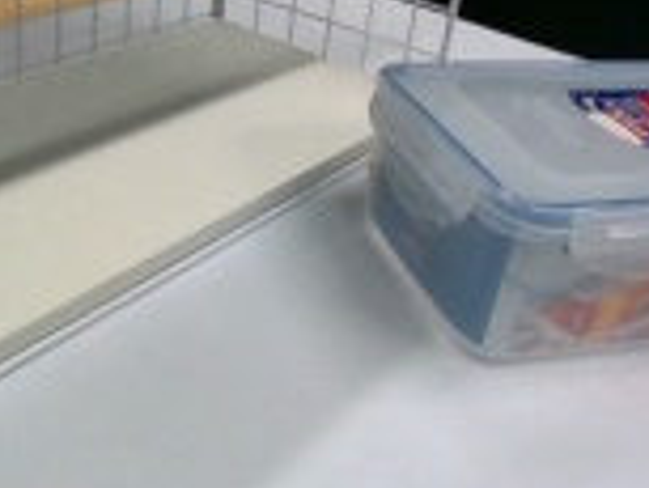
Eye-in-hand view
(1) Let me know the depth of the surface at [86, 417]. Roughly is fine. Reply in plain English.
Solution: The surface at [86, 417] has a depth from the camera of 11 in.
(2) How far is the box at [625, 188] from the surface at [625, 269]? Roughly is fine. Reply in plain English.
Solution: The actual distance between the box at [625, 188] and the surface at [625, 269] is close to 1 in.
